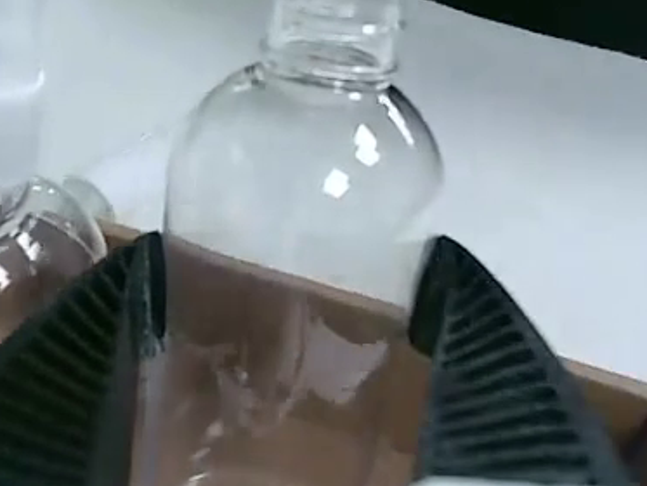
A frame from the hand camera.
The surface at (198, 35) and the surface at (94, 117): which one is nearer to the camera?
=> surface at (94, 117)
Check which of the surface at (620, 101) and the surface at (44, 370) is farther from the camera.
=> surface at (620, 101)
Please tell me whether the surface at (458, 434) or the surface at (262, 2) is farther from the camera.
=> surface at (262, 2)
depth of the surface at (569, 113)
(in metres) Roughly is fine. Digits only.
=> 0.35
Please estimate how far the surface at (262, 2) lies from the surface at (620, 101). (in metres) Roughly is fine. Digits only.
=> 0.18
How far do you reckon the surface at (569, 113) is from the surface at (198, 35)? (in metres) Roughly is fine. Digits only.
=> 0.17
